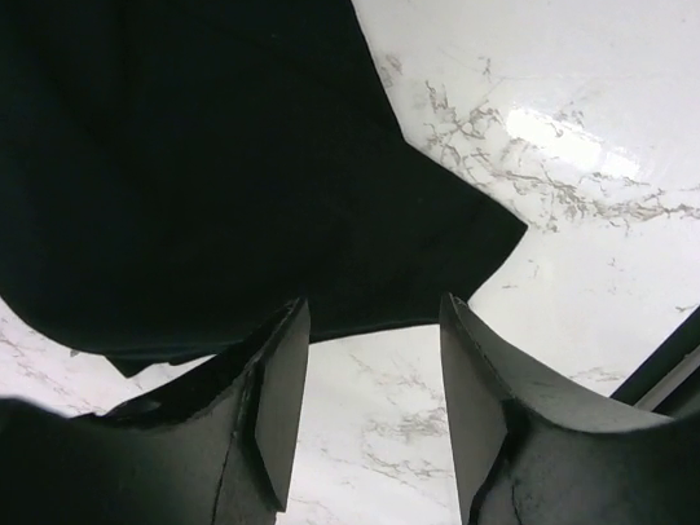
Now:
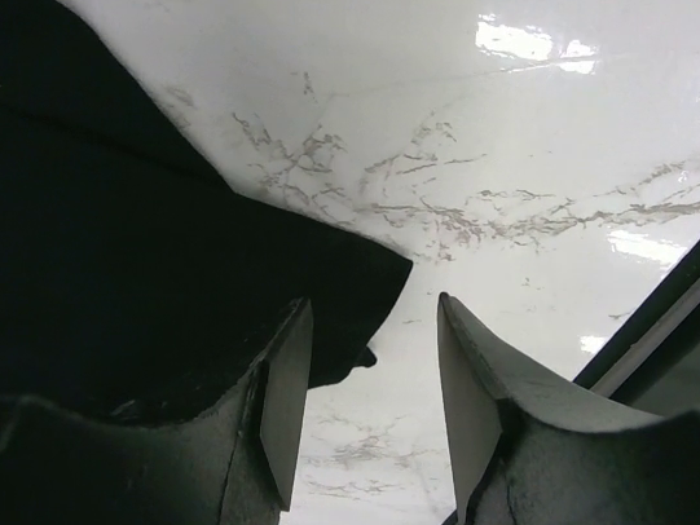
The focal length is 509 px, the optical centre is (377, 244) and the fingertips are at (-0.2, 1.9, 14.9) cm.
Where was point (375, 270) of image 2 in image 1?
[494, 230]
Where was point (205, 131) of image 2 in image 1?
[402, 91]
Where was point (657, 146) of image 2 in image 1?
out of view
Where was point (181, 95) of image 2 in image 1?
[395, 62]
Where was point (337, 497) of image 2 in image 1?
[387, 476]
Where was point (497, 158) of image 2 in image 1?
[612, 146]
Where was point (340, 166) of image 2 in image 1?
[492, 135]
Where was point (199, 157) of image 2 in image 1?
[391, 111]
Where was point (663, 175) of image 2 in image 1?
out of view
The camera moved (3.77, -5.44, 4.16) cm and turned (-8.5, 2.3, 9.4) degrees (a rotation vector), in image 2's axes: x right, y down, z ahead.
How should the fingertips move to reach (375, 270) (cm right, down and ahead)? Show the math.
Match in image 1: (494, 230)
Lens distortion: small
Corrected for the turn = (494, 230) rotated by (8.5, -2.3, -9.4) degrees = (465, 137)
Parallax in y = 137 − 270 = -133 px
Pixels from centre = 137 − 244 = -107 px
Depth = (focal length × move down − pixels from centre × move ahead) ÷ parallax = (509 × (-5.44) − (-107) × 4.16) ÷ (-133) = (-2768.96 − (-445.12)) ÷ (-133) = -2323.84 ÷ (-133) = 17.5 cm
Right of the camera = (x − centre x) × depth ÷ focal length = (375 − 377) × 17.5 ÷ 509 = -0.1 cm
Down from the camera = (y − centre y) × depth ÷ focal length = (270 − 244) × 17.5 ÷ 509 = 0.9 cm
From the fingertips = (right, down, depth) − fingertips = (-0.1, 0.9, 17.5) − (-0.2, 1.9, 14.9) = (0.1, -1.0, 2.6) cm
If I closed now, would that point be between the fingertips? no
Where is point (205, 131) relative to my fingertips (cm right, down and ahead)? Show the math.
Match in image 1: (402, 91)
Lens distortion: small
Corrected for the turn = (402, 91) rotated by (8.5, -2.3, -9.4) degrees = (349, 4)
Parallax in x = 349 − 205 = 144 px
Pixels from centre = 349 − 377 = -28 px
Depth = (focal length × move right − pixels from centre × move ahead) ÷ parallax = (509 × 3.77 − (-28) × 4.16) ÷ 144 = (1918.93 − (-116.48)) ÷ 144 = 2035.41 ÷ 144 = 14.1 cm
Right of the camera = (x − centre x) × depth ÷ focal length = (205 − 377) × 14.1 ÷ 509 = -4.8 cm
Down from the camera = (y − centre y) × depth ÷ focal length = (131 − 244) × 14.1 ÷ 509 = -3.1 cm
From the fingertips = (right, down, depth) − fingertips = (-4.8, -3.1, 14.1) − (-0.2, 1.9, 14.9) = (-4.6, -5.0, -0.8) cm
If I closed now, would that point be between the fingertips? no
